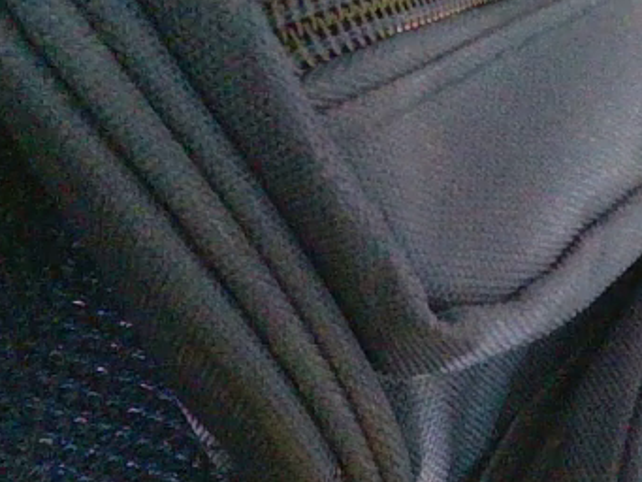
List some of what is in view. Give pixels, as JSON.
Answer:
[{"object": "bag", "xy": [541, 166]}]

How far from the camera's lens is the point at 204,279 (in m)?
0.08

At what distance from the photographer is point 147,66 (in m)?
0.08

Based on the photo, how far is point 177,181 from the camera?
7.9 centimetres

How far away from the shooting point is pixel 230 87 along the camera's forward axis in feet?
0.27

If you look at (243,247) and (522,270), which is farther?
(522,270)

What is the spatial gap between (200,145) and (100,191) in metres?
0.01

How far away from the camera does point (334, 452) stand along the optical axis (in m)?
0.08

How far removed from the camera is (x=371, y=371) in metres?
0.09

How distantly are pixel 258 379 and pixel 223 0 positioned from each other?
41mm

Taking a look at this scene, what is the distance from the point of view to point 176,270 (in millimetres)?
78

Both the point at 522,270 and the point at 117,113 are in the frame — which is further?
the point at 522,270

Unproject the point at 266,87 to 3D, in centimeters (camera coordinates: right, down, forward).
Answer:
(-0.6, -1.7, 8.3)

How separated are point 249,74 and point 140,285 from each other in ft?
0.08

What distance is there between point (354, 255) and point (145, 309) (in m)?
0.02

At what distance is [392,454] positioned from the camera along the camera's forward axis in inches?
3.32

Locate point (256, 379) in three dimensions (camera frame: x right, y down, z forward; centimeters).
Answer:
(-0.7, 1.5, 7.9)
